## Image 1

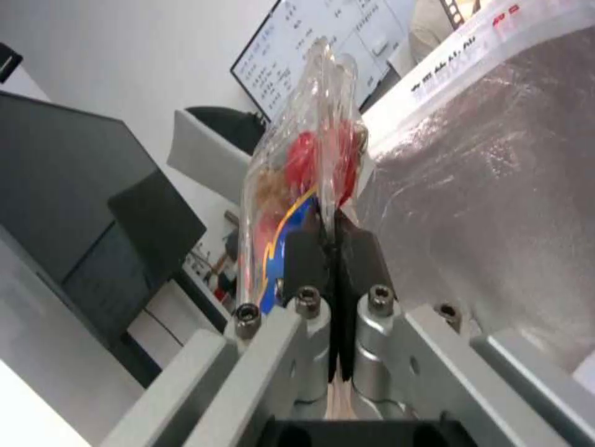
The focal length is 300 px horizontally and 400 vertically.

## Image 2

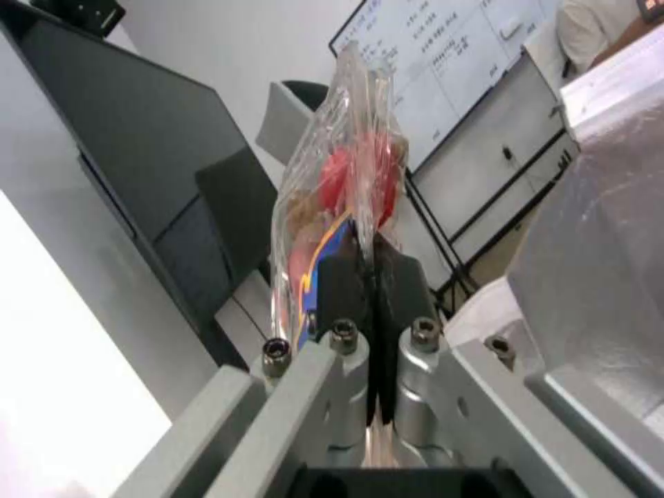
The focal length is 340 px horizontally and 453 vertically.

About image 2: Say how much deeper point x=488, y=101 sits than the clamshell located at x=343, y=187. Approximately 2.635 m
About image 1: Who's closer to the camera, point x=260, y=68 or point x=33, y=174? Point x=33, y=174
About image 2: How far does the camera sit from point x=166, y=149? Approximately 0.829 m
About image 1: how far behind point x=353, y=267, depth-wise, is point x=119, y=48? Approximately 2.475 m
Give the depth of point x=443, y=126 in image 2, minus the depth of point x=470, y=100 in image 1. 2.352 m
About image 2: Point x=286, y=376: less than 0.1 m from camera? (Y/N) Y
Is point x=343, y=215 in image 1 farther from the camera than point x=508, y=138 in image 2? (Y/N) N
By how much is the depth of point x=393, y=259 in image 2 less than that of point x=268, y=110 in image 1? 2.520 m
